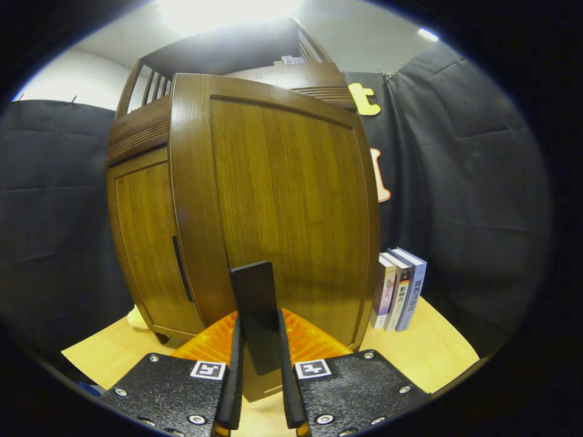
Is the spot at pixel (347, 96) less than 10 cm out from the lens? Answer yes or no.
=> no
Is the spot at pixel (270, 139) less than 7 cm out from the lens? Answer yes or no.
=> no
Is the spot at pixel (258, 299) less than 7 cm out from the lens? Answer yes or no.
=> no
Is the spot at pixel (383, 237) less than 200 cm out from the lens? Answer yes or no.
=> yes
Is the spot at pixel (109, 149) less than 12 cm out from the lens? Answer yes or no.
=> no
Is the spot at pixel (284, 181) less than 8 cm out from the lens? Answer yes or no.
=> no
